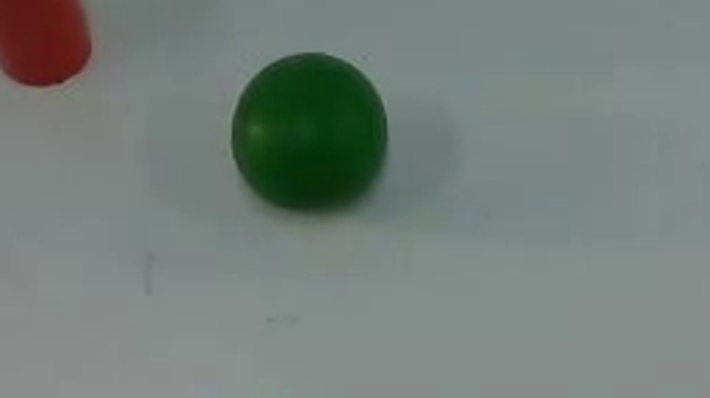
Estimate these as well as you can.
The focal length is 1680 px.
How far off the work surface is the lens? It's 388 mm up.
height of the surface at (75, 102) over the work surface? It's 0 mm up.
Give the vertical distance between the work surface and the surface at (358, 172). It's 18 mm up.
